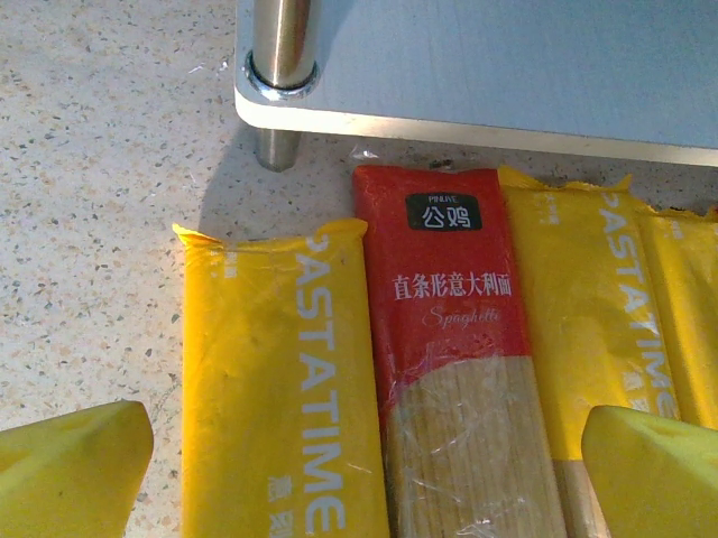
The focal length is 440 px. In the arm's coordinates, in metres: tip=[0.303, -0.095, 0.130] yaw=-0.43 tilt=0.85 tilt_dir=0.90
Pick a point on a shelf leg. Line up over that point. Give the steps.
Shelf leg: at (281, 44)
Where the gripper would land: (306, 427)
Gap right in the image ≈ -0.025 m
Gap up in the image ≈ 0.132 m
Image right, in the arm's axes = (cos(yaw), sin(yaw)) = (cos(-0.43), sin(-0.43)) = (0.909, -0.417)
Image up, in the arm's axes = (-sin(yaw), cos(yaw)) = (0.417, 0.909)
Move = gap right × image right + gap up × image up = -0.025 × (0.909, -0.417) + 0.132 × (0.417, 0.909) = (0.032, 0.130) m
Goal = tip + move = (0.303, -0.095) + (0.032, 0.130) = (0.335, 0.035) m
Distance to move = √(0.032² + 0.130²) = 0.134 m
Lined up before the move (within 0.02 m)? 0.134 ≥ 0.02, so no
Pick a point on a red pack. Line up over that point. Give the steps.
Red pack: at (450, 336)
Where the gripper would land: (306, 427)
Gap right in the image ≈ 0.064 m
Gap up in the image ≈ 0.040 m
Image right, in the arm's axes = (cos(yaw), sin(yaw)) = (cos(-0.43), sin(-0.43)) = (0.909, -0.417)
Image up, in the arm's axes = (-sin(yaw), cos(yaw)) = (0.417, 0.909)
Move = gap right × image right + gap up × image up = 0.064 × (0.909, -0.417) + 0.040 × (0.417, 0.909) = (0.075, 0.010) m
Goal = tip + move = (0.303, -0.095) + (0.075, 0.010) = (0.378, -0.085) m
Distance to move = √(0.075² + 0.010²) = 0.076 m
Lined up before the move (within 0.02 m)? 0.076 ≥ 0.02, so no
